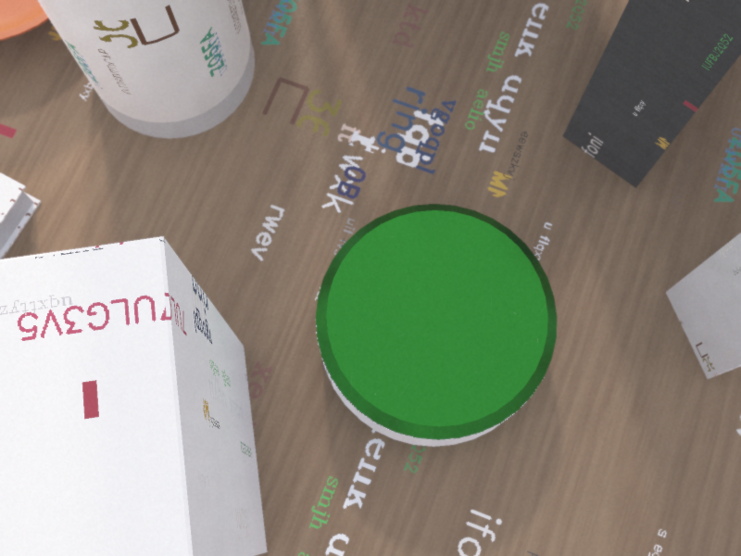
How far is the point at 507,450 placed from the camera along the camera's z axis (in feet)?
1.085

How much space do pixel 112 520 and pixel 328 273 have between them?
0.462 feet

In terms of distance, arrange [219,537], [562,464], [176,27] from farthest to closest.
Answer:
[562,464] → [176,27] → [219,537]

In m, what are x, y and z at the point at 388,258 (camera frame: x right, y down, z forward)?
(0.006, -0.007, 0.314)

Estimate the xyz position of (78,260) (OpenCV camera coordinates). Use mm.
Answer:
(-68, -4, 208)

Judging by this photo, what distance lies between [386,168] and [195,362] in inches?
6.14

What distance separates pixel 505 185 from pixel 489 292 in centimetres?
6.5

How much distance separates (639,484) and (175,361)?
0.651ft

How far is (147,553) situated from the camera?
0.625ft

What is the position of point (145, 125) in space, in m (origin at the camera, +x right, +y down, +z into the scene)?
(-0.090, -0.061, 0.355)

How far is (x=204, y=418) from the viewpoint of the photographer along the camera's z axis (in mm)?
230

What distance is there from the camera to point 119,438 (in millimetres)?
197

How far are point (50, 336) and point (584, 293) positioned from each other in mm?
213

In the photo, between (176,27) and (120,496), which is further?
(176,27)

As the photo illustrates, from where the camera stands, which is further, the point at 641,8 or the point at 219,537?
the point at 641,8

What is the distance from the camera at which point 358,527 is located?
0.324 metres

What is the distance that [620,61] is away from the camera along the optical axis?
0.297 meters

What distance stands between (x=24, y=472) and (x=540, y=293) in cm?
18.2

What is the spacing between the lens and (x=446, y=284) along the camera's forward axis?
0.312m

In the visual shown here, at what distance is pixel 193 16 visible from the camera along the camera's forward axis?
0.295 meters

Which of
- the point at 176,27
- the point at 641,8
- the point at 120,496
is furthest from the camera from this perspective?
the point at 176,27

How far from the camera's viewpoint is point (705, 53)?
10.44 inches

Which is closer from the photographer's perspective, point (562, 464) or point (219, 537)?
point (219, 537)
